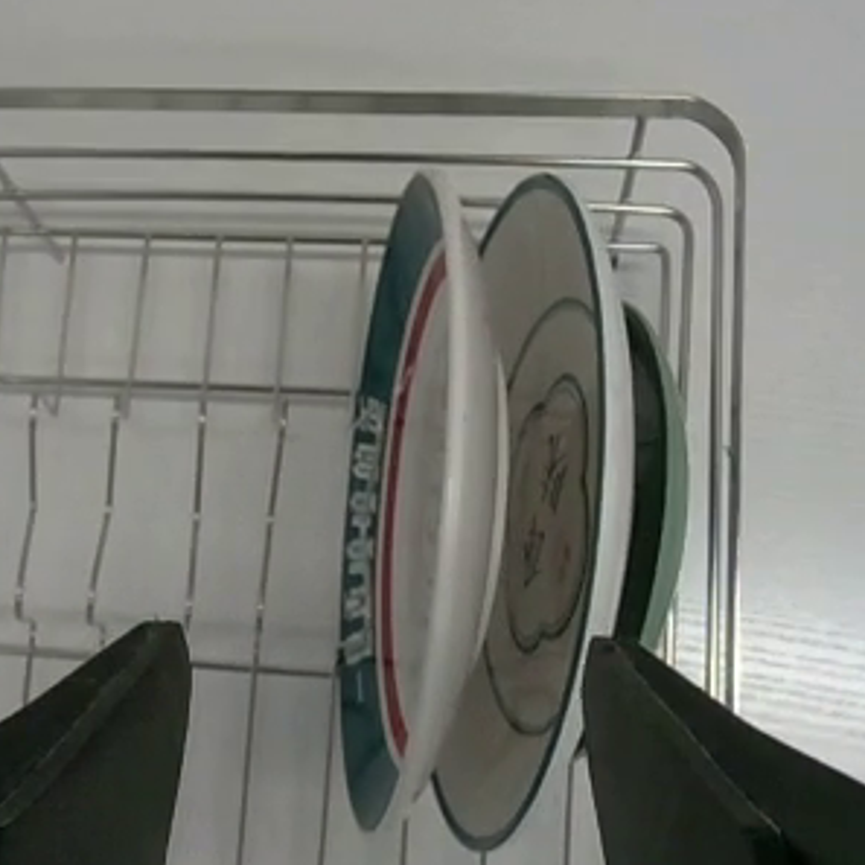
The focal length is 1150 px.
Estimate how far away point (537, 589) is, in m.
0.32
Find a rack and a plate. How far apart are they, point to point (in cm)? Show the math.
Rack: at (80, 377), depth ≈ 48.3 cm
Plate: at (429, 645), depth ≈ 26.7 cm
Gap across the image ≈ 16.4 cm
Depth gap = 48.3 − 26.7 = 21.6 cm
Straight-line distance = √(gap across the image² + depth gap²) = √(16.4² + 21.6²) = 27.1 cm
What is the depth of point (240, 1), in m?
0.50
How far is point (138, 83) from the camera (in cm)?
49.9
